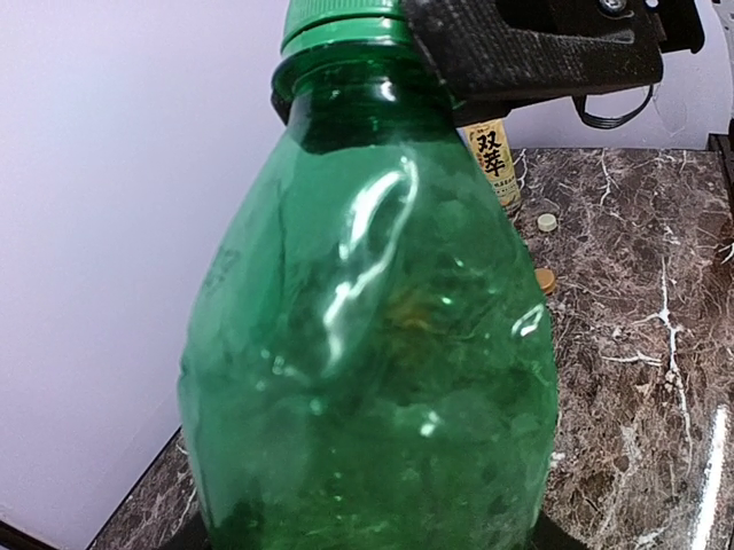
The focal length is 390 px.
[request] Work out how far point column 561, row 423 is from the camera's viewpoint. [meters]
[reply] Looks like 0.340 m.
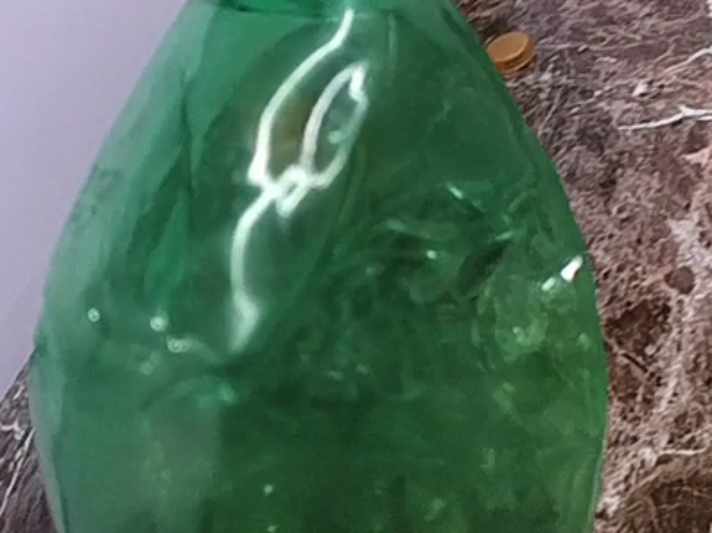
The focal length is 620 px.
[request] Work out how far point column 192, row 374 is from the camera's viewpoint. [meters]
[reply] Looks like 0.052 m.
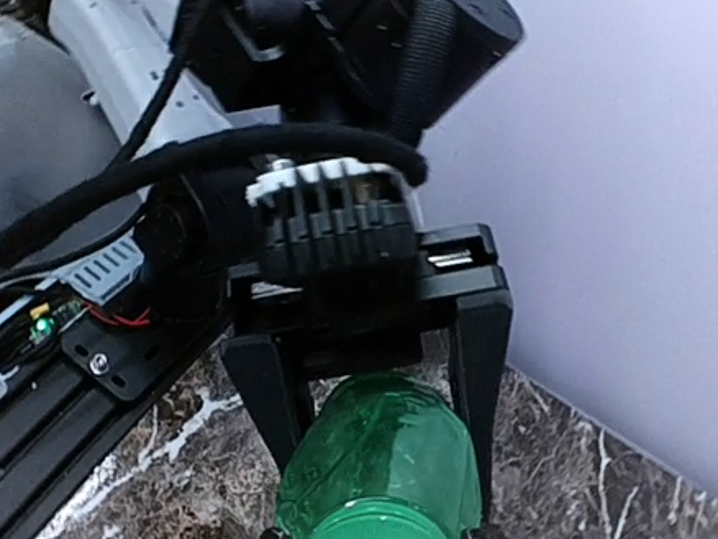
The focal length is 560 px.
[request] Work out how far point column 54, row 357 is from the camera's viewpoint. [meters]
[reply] Looks like 0.351 m.
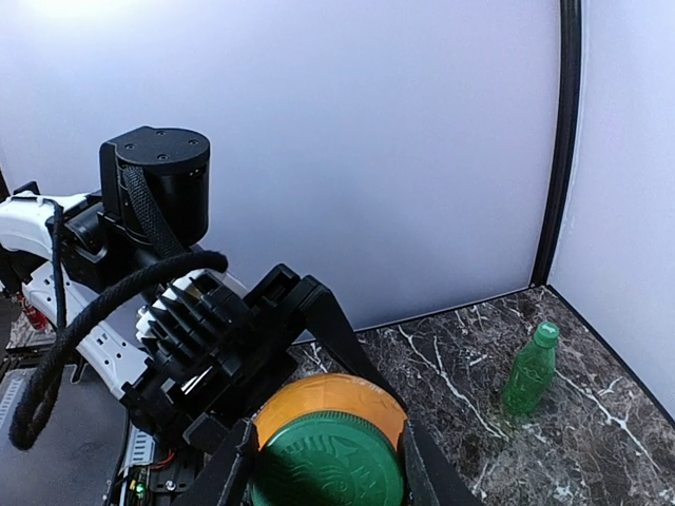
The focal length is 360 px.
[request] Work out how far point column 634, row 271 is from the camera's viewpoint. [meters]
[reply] Looks like 0.467 m.
